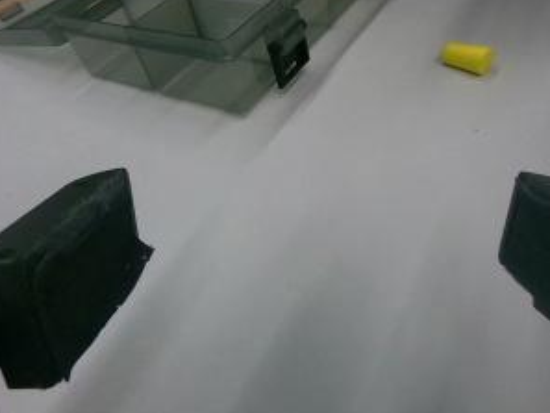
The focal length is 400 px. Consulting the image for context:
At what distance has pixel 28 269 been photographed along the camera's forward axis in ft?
0.207

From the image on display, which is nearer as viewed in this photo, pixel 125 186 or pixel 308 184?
pixel 125 186

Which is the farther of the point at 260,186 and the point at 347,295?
the point at 260,186

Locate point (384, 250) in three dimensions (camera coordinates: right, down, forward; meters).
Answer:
(0.039, 0.016, 0.142)

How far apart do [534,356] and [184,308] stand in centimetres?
11.0

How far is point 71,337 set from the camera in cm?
7.2

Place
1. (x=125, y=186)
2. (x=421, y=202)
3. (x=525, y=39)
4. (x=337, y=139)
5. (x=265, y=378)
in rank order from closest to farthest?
(x=125, y=186) → (x=265, y=378) → (x=421, y=202) → (x=337, y=139) → (x=525, y=39)

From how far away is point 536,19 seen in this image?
21.6cm

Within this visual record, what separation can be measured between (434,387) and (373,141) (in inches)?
4.08

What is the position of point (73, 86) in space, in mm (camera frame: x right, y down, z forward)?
(-127, -76, 256)

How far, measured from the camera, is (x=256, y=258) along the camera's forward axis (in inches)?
5.85

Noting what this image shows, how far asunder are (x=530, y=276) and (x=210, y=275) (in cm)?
10.2

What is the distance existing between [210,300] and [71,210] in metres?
0.076

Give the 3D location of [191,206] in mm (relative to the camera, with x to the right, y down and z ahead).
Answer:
(-35, 0, 171)

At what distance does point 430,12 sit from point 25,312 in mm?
259

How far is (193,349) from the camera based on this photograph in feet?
0.429

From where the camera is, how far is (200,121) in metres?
0.208

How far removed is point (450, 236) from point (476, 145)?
49 mm

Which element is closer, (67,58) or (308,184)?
(308,184)

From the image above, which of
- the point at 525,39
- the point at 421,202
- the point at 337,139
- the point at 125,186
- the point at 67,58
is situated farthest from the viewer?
the point at 67,58

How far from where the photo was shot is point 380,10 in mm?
251

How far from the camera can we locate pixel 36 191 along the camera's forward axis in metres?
0.195

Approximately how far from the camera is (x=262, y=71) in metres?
0.198
